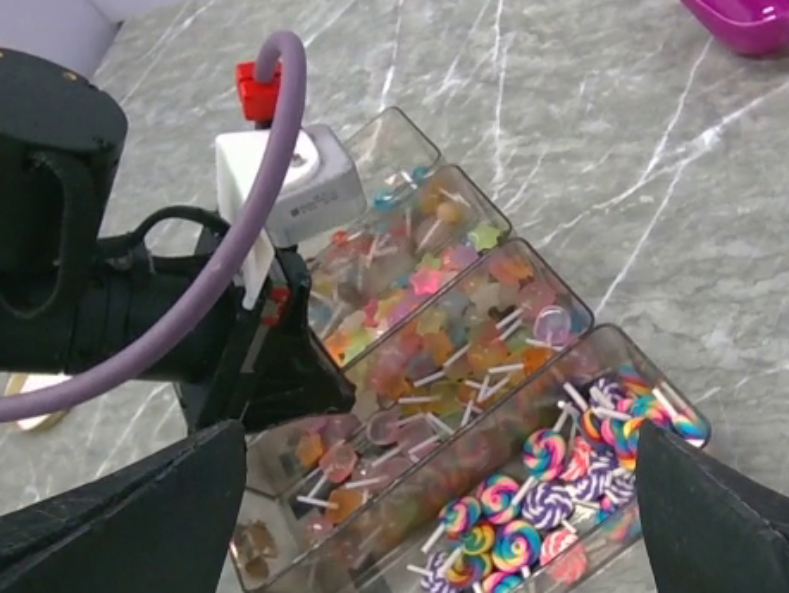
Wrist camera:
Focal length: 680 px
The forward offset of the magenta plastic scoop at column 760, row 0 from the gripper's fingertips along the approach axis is 0.358 m.
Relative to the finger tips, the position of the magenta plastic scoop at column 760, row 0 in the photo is higher.
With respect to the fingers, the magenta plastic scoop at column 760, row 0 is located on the right.
